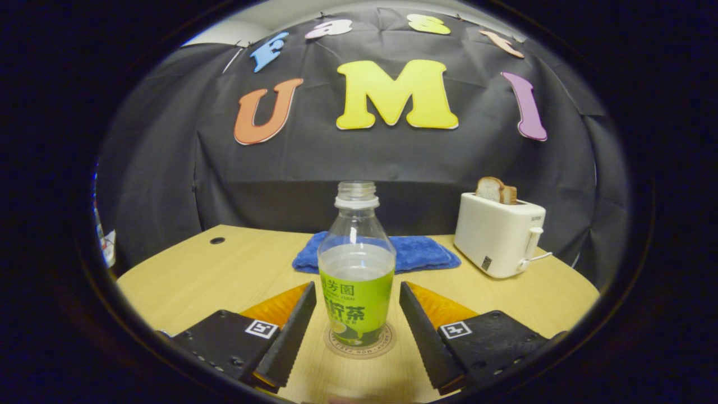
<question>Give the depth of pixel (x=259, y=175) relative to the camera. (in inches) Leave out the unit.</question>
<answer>22</answer>
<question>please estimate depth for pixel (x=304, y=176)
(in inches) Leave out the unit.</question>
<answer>21</answer>
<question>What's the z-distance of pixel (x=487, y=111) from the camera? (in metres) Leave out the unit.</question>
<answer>0.36</answer>
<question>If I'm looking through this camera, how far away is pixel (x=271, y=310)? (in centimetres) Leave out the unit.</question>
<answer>9</answer>
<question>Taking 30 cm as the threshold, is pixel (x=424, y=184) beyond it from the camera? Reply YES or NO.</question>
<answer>YES</answer>
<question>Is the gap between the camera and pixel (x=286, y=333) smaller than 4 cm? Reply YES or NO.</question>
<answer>NO</answer>
